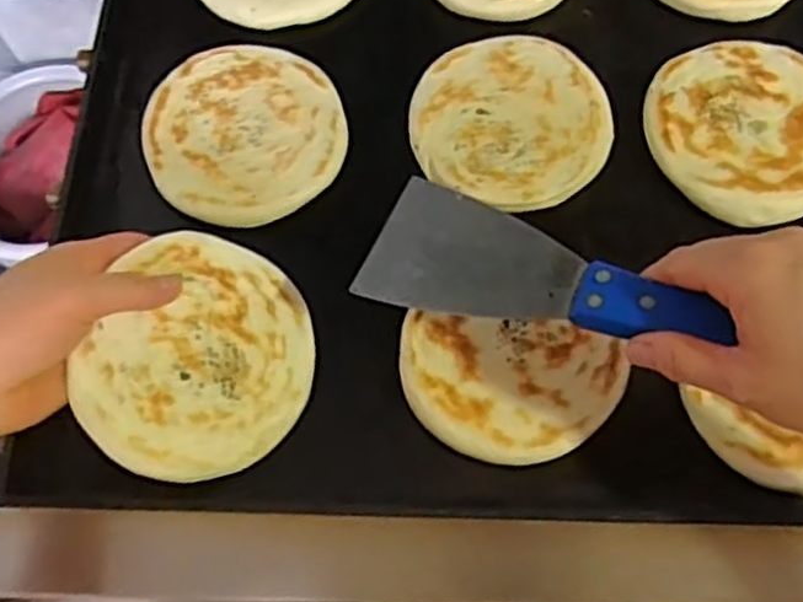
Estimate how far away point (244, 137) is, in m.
0.549
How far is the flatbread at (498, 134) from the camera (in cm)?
55.4
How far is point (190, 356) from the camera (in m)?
0.464
